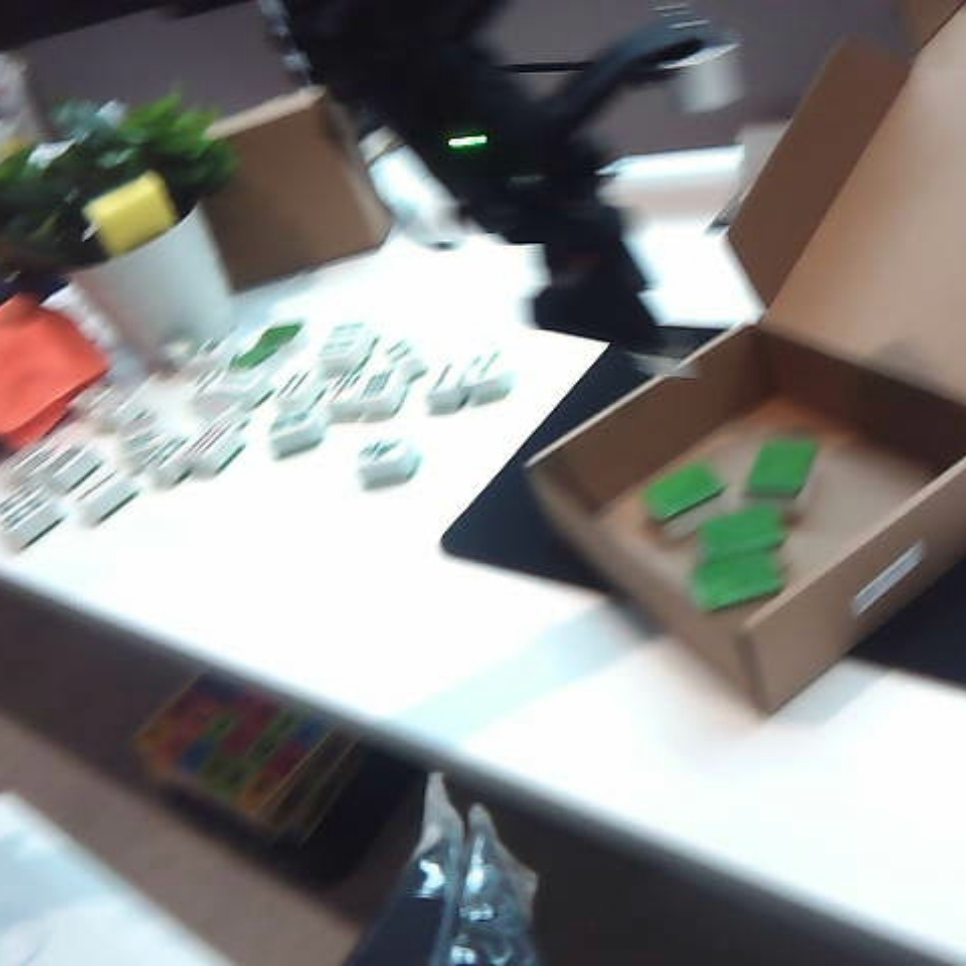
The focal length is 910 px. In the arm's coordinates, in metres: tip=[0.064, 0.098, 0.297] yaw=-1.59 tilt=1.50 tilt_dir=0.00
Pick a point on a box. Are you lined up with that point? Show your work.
Box: at (858, 584)
Spot straight below the gripper: below the image
Offset right in the image ≈ 0.084 m
Offset up in the image ≈ 0.268 m
Image right, in the arm's axes = (cos(yaw), sin(yaw)) = (cos(-1.59), sin(-1.59)) = (-0.019, -1.000)
Image up, in the arm's axes = (-sin(yaw), cos(yaw)) = (1.000, -0.019)
Move = offset right · image right + offset up · image up = 0.084 · (-0.019, -1.000) + 0.268 · (1.000, -0.019) = (0.266, -0.089) m
Goal = tip + move = (0.064, 0.098) + (0.266, -0.089) = (0.330, 0.009) m
Length of the move = √(0.266² + (-0.089)²) = 0.280 m
Lined up (within 0.02 m)? 0.280 ≥ 0.02, so no
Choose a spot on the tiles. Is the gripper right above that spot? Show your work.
Tiles: at (737, 532)
Spot straight below the gripper: below the image
Offset right in the image ≈ 0.035 m
Offset up in the image ≈ 0.340 m
Image right, in the arm's axes = (cos(yaw), sin(yaw)) = (cos(-1.59), sin(-1.59)) = (-0.019, -1.000)
Image up, in the arm's axes = (-sin(yaw), cos(yaw)) = (1.000, -0.019)
Move = offset right · image right + offset up · image up = 0.035 · (-0.019, -1.000) + 0.340 · (1.000, -0.019) = (0.339, -0.041) m
Goal = tip + move = (0.064, 0.098) + (0.339, -0.041) = (0.403, 0.057) m
Length of the move = √(0.339² + (-0.041)²) = 0.341 m
Lined up (within 0.02 m)? 0.341 ≥ 0.02, so no
